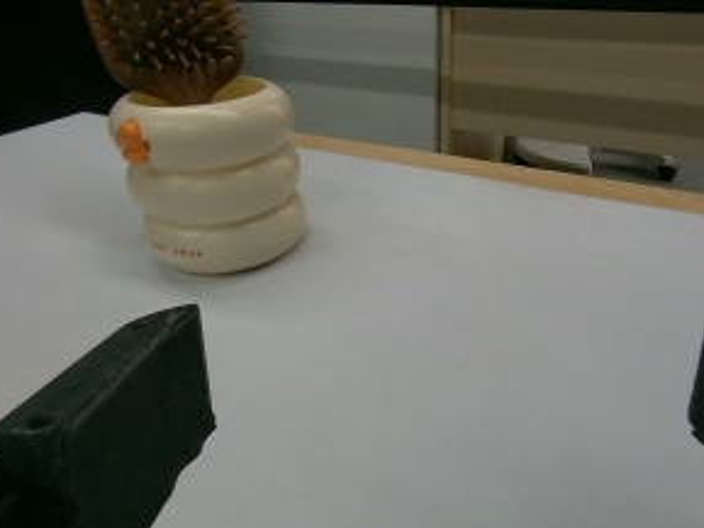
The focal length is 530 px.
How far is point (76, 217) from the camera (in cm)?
39.8
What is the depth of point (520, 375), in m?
0.243
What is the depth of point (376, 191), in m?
0.428
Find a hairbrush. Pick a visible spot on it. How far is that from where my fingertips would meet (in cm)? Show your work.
Where the fingertips would meet: pixel (442, 322), depth ~ 11.2 cm
Hairbrush: pixel (171, 47), depth ~ 29.4 cm
Forward = object depth - fingertip depth = 29.4 - 11.2 = 18.2 cm
Right of the fingertips ~ -13.7 cm
Down from the fingertips ~ -14.3 cm
Straight-line distance = sqrt(forward**2 + right**2 + down**2) = sqrt(18.2**2 + (-13.7)**2 + (-14.3)**2) = 26.9 cm
